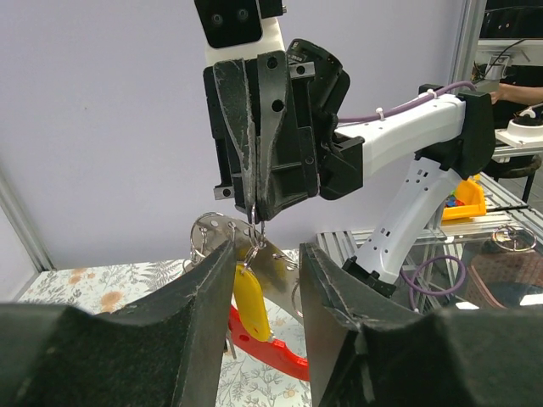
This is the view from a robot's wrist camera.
Lateral offset, tool tip to the yellow key @ (248, 290)? I need it in centimetres. Just the number. Count left as positive.
+0.8
Can you tell how far the yellow key @ (248, 290) is from the camera? I need it in centimetres. Just the number.
15.8
